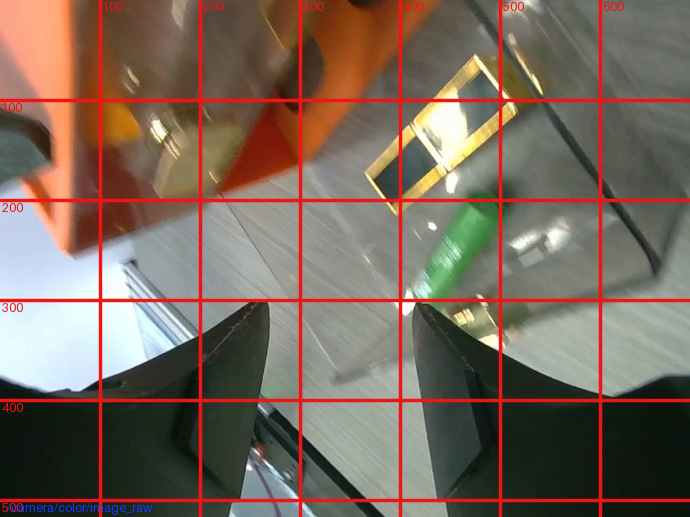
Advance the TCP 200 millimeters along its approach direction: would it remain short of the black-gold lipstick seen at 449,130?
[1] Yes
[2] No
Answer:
2
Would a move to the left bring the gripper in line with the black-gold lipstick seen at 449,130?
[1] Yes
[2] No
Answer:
2
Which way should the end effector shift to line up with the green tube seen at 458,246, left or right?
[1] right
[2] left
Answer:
1
